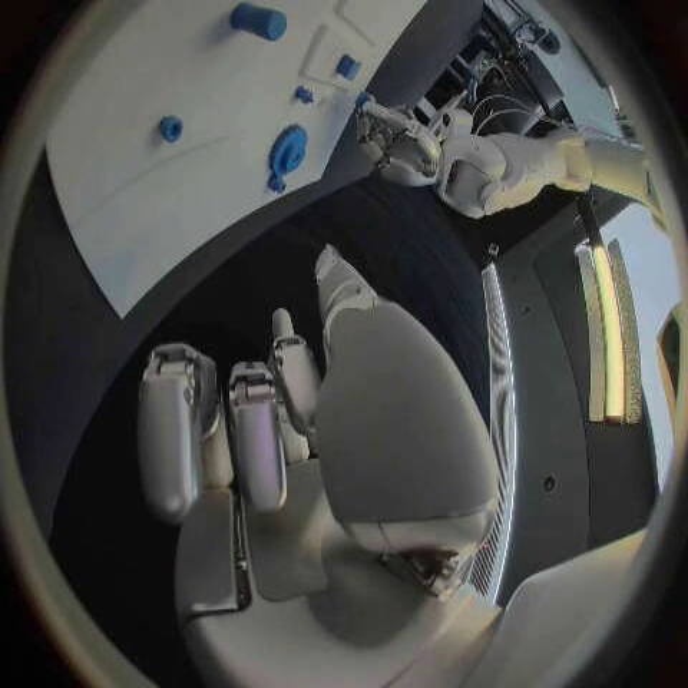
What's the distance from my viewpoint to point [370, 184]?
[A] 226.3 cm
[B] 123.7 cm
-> B
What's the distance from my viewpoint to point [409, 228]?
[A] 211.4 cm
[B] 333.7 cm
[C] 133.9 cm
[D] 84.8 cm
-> C
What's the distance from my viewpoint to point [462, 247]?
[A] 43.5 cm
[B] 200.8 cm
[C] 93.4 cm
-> B
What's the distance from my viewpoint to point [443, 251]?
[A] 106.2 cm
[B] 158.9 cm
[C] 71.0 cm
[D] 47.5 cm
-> B
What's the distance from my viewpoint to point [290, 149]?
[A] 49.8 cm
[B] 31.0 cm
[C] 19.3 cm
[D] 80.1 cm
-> C
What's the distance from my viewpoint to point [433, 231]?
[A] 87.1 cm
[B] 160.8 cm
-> B
